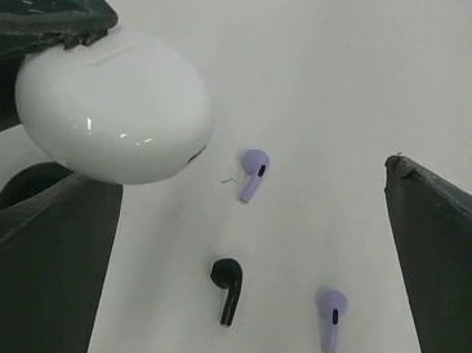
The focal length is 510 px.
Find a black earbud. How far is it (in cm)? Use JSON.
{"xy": [226, 273], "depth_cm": 25.7}
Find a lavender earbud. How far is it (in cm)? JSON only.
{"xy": [332, 303], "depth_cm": 27.3}
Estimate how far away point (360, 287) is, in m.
0.293
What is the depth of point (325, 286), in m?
0.284
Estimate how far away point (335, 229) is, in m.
0.305
